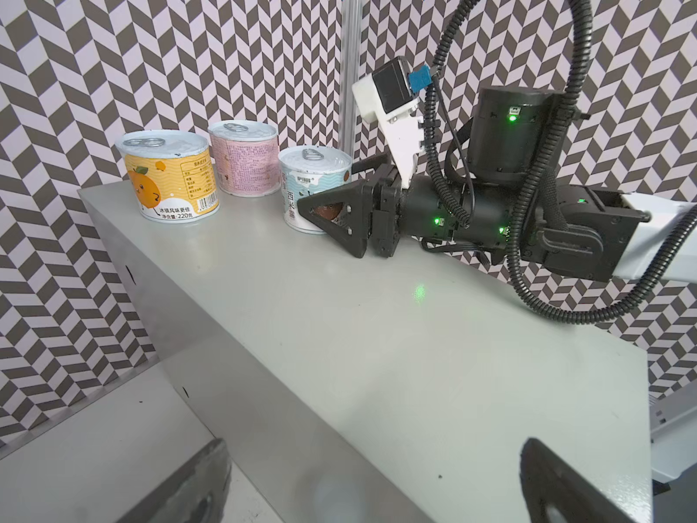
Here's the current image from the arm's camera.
In this image, the depth of the spot at 525,198 is roughly 8.6 in.
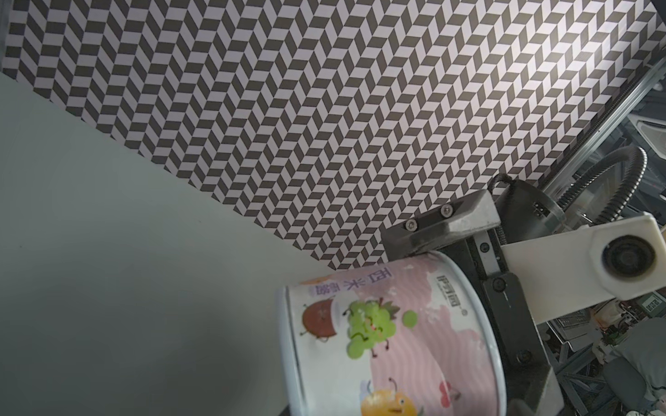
In this image, the depth of the spot at 605,105 is roughly 22.3 in.
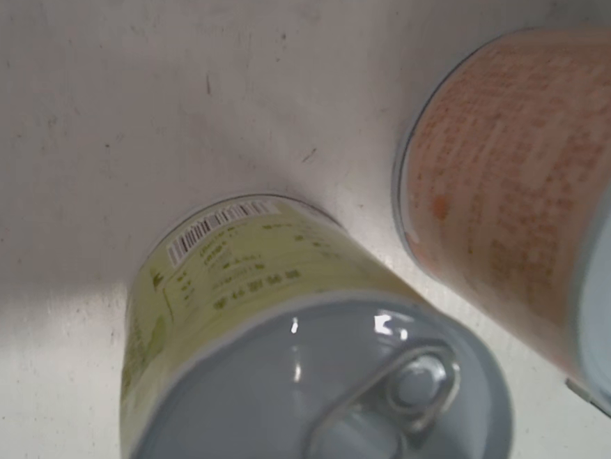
In this image, the depth of the spot at 469,380 is roughly 3.4 in.
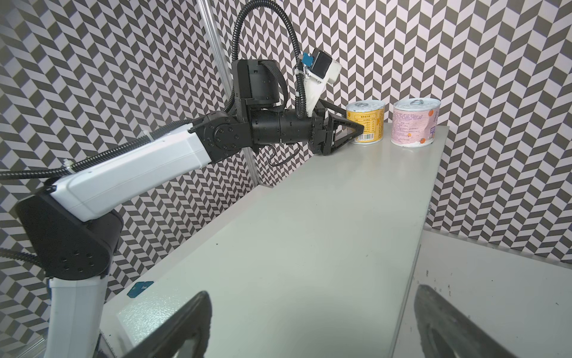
In this image, the depth of the spot at 233,147 is roughly 12.3 in.
